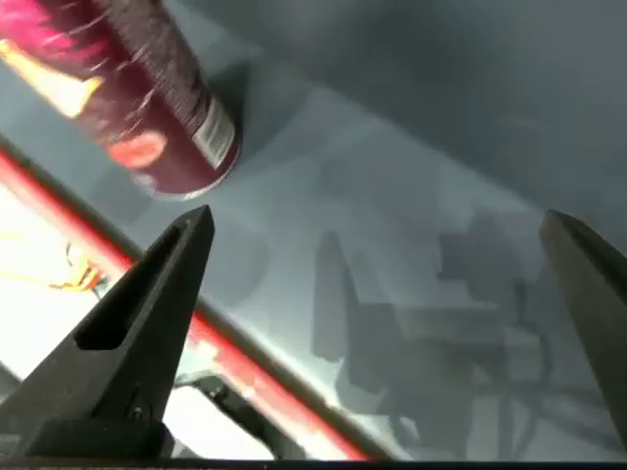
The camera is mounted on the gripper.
The depth of the surface at column 242, row 105 exceeds that of the surface at column 529, row 175 by 44 mm.
From the viewpoint of this photo, the surface at column 623, row 129 is 228 mm away.
As far as I can tell, the surface at column 288, row 111 is 267 mm from the camera.
Of the surface at column 318, row 321 and the surface at column 388, row 43, nearest the camera position is the surface at column 318, row 321.
